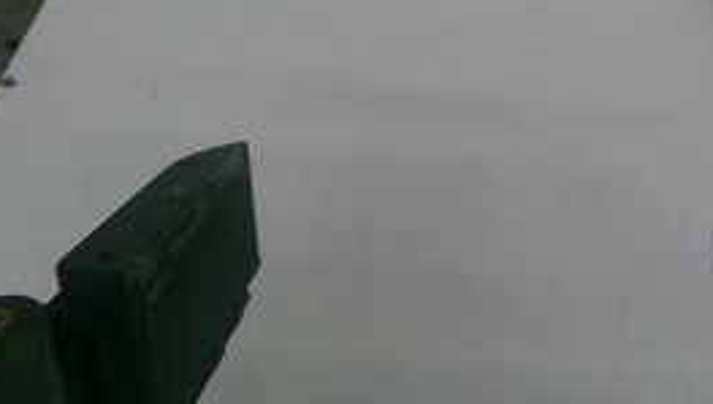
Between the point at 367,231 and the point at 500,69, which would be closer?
the point at 367,231

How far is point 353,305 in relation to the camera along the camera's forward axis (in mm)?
141

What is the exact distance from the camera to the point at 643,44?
18.7 cm

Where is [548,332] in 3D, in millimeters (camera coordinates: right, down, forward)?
(46, 31, 137)

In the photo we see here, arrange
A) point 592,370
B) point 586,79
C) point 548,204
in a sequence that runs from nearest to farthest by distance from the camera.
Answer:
point 592,370 → point 548,204 → point 586,79

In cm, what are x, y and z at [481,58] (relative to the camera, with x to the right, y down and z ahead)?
(4.0, -4.6, 18.3)

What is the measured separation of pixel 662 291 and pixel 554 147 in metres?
0.049

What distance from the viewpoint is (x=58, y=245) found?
14.9 cm

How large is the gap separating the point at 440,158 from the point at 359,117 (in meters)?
0.027

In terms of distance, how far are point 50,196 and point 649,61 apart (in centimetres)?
18.0

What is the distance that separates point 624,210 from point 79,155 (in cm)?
14.5

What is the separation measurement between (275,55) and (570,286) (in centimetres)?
10.9

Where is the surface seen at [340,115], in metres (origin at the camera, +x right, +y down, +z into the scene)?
(-0.004, -0.025, 0.170)

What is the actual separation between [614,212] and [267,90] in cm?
10.4

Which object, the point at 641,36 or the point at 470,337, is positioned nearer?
the point at 470,337

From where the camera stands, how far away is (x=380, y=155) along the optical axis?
163mm

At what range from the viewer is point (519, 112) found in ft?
0.561

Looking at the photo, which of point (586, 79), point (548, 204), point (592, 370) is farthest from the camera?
point (586, 79)

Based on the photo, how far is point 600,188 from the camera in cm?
15.8

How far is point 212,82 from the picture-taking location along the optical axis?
175mm

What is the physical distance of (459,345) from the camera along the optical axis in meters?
0.135

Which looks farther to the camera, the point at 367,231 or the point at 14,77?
the point at 14,77

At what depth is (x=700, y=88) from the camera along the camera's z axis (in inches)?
6.97
